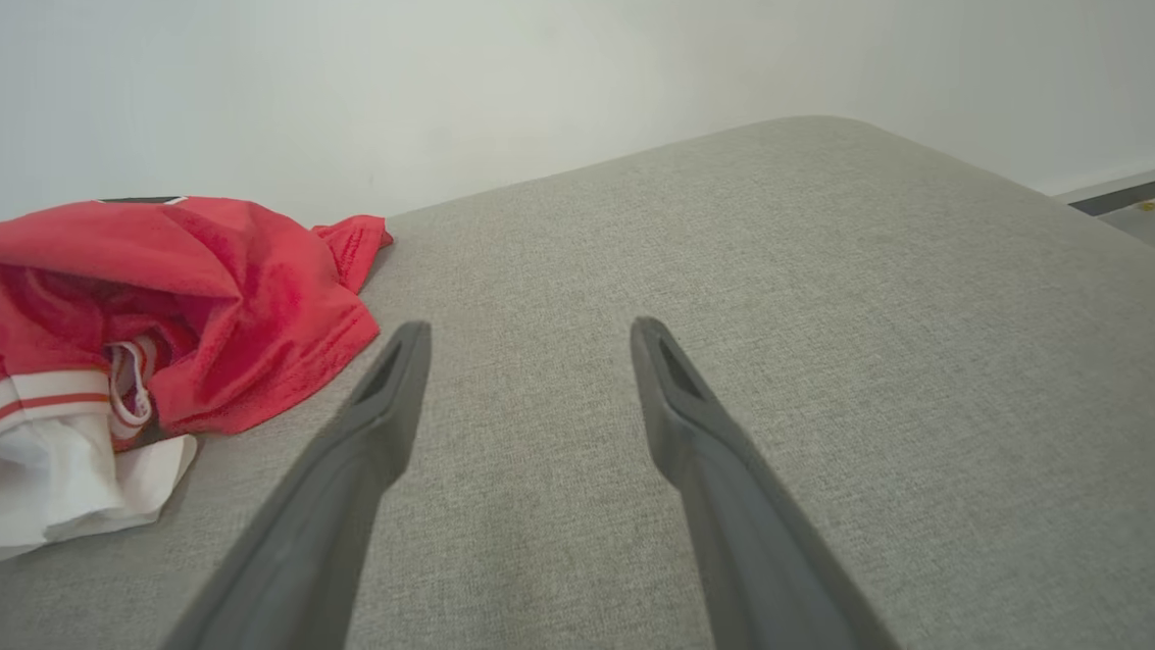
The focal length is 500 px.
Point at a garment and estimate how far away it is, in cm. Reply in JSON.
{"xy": [129, 323], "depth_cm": 22.0}
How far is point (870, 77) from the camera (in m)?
0.576
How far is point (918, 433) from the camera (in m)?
0.172
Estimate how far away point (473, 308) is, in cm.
27.4
